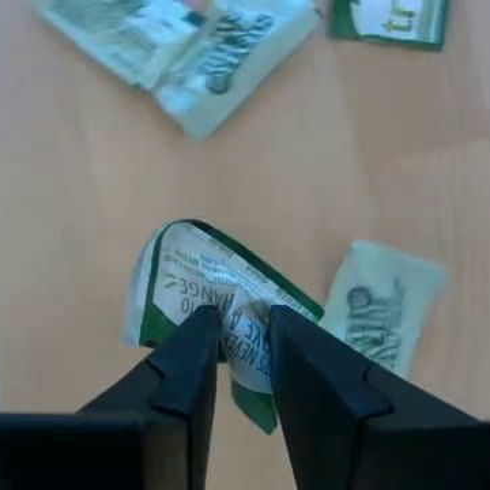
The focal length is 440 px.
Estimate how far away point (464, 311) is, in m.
0.15
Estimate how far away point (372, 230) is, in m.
0.15
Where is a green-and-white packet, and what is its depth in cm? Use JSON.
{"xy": [255, 29], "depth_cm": 15.4}
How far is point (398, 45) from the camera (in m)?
0.15
